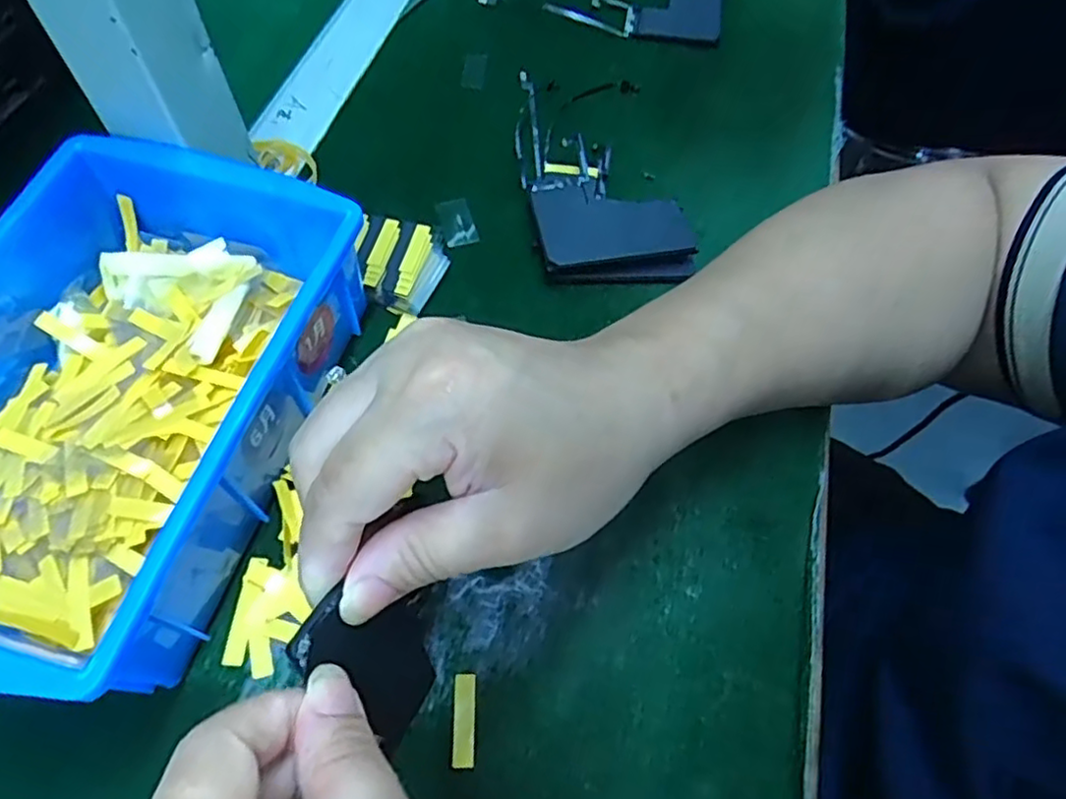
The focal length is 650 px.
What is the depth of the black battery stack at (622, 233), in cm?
34.3
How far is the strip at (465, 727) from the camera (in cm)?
23.1
